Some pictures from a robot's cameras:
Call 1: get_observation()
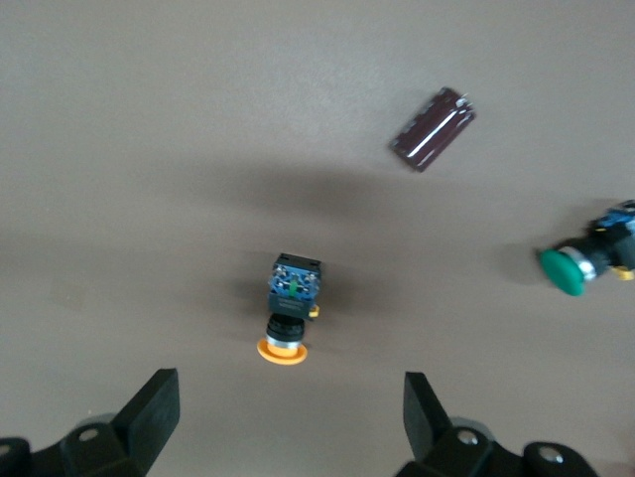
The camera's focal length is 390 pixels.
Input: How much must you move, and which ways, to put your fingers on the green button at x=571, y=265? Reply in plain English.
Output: The move is 18.8 centimeters right, 3.0 centimeters up and 10.5 centimeters forward.
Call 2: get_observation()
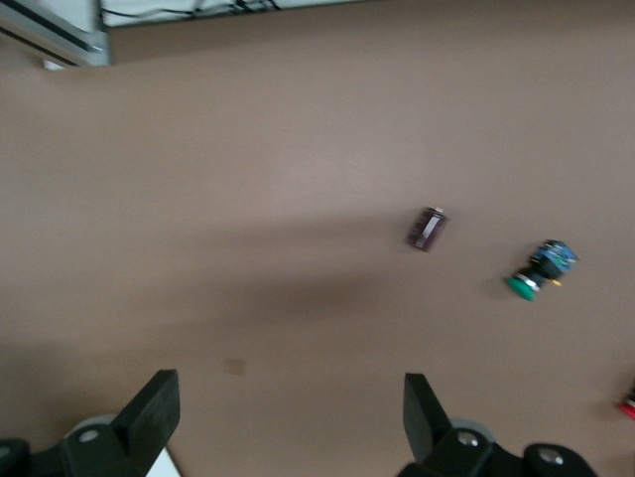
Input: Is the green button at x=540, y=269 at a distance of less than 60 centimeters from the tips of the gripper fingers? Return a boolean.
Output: True
